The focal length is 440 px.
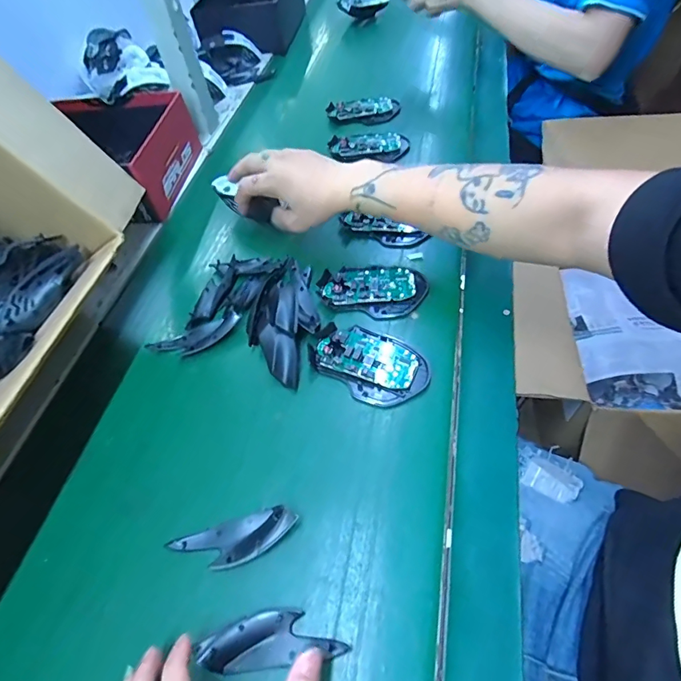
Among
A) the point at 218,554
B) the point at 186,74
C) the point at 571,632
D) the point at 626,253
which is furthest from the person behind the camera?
the point at 186,74

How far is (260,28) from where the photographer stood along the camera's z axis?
875 millimetres

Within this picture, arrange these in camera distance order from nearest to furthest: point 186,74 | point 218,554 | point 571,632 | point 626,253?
point 626,253 → point 218,554 → point 571,632 → point 186,74

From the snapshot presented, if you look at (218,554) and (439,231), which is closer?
(218,554)

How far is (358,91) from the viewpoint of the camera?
928 millimetres

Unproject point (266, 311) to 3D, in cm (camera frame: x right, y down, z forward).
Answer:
(-7.7, -3.0, 45.5)

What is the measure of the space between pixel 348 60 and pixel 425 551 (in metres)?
0.958

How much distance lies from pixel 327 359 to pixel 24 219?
0.319 metres

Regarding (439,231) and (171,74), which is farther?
(171,74)

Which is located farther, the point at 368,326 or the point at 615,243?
the point at 368,326

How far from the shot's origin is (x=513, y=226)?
37.3cm

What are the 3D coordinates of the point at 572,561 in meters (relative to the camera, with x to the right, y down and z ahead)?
(0.224, 0.213, 0.420)

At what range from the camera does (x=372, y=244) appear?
1.757 ft

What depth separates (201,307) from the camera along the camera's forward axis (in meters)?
0.491

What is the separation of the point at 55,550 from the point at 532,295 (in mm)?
610

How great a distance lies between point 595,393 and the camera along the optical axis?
0.675 m

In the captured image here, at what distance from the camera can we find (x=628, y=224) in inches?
11.59

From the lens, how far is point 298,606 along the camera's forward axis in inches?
12.35

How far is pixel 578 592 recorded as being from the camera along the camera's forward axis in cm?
40.6

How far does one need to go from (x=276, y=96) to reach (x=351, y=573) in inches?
36.50

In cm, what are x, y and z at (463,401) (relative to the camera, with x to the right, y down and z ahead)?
(11.5, 5.7, 41.0)

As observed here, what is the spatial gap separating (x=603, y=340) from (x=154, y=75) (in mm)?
822

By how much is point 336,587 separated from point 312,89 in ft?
3.096
